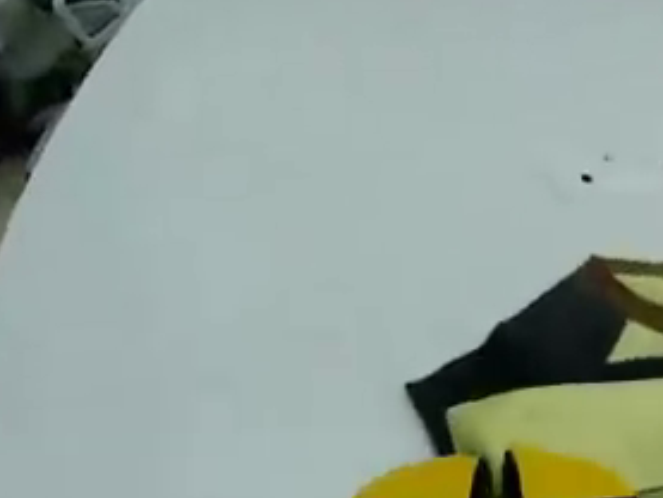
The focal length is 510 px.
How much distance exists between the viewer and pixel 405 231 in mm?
327

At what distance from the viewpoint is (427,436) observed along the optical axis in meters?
0.237

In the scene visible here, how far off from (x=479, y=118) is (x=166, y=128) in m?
0.281

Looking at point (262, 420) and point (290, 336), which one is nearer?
point (262, 420)

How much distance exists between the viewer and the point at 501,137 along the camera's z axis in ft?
1.240

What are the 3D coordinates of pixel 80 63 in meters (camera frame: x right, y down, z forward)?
(-0.919, -0.603, 1.535)

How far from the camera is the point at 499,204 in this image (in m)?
0.331

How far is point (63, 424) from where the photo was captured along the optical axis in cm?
26.7

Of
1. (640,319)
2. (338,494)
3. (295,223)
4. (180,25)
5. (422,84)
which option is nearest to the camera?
(338,494)

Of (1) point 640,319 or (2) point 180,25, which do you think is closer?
(1) point 640,319

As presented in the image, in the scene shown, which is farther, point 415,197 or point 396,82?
point 396,82

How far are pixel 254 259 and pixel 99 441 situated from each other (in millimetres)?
153

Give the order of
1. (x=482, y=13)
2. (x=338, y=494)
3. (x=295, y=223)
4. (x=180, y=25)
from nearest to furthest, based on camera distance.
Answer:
(x=338, y=494), (x=295, y=223), (x=482, y=13), (x=180, y=25)

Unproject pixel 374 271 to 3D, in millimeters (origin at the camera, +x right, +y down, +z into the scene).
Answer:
(26, 14, 308)

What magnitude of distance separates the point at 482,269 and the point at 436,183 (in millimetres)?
82

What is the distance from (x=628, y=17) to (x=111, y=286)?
2.133 ft

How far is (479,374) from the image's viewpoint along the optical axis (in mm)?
249

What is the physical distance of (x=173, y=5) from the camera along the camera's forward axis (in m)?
0.663

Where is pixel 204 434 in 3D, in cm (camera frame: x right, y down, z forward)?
(-7.3, 9.7, 25.5)

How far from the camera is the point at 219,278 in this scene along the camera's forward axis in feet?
1.056

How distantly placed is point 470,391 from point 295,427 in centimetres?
9.2

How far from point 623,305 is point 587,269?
0.033 metres

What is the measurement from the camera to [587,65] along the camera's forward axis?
44.5cm
